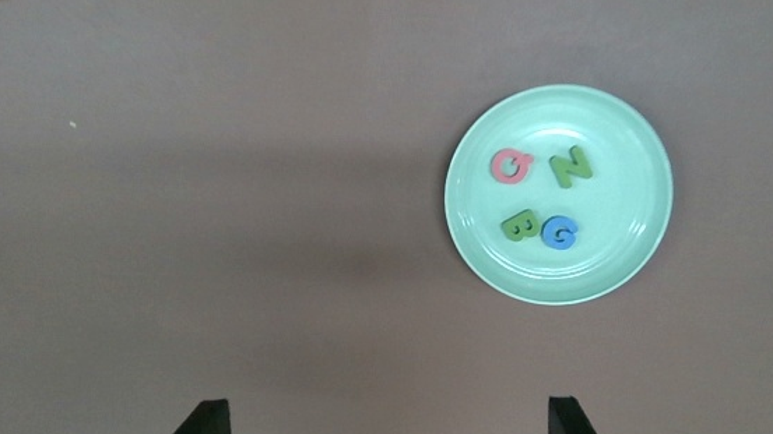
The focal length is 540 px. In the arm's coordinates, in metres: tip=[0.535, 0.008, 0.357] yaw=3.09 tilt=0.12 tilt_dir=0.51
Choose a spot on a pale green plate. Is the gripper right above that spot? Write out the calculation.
Pale green plate: at (615, 201)
Going straight down, the gripper lands at: (448, 211)
Error right in the image ≈ 0.152 m
Error up in the image ≈ 0.006 m
Image right, in the arm's axes = (cos(yaw), sin(yaw)) = (cos(3.09), sin(3.09)) = (-0.999, 0.052)
Image up, in the arm's axes = (-sin(yaw), cos(yaw)) = (-0.052, -0.999)
Move = error right · image right + error up · image up = 0.152 · (-0.999, 0.052) + 0.006 · (-0.052, -0.999) = (-0.152, 0.002) m
Target = tip + move = (0.535, 0.008) + (-0.152, 0.002) = (0.383, 0.010) m
Length of the move = √((-0.152)² + 0.002²) = 0.152 m
Lined up (within 0.02 m)? 0.152 ≥ 0.02, so no
